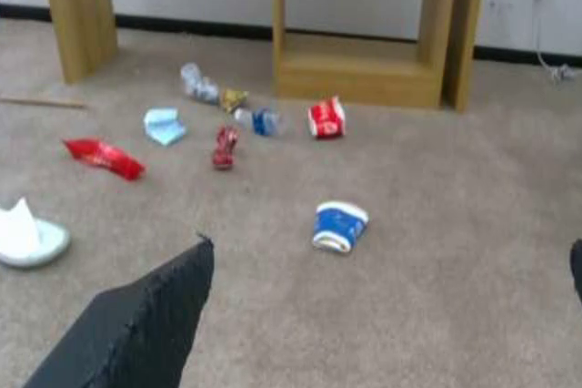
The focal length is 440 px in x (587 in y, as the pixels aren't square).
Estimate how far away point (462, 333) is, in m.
0.77
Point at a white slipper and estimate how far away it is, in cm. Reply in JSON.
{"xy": [22, 241], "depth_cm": 78.8}
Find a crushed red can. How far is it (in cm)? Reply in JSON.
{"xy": [328, 114], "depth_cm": 130.6}
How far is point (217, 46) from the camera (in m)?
1.89
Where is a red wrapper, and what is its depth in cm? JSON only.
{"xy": [95, 152], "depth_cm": 105.5}
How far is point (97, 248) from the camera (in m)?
0.84
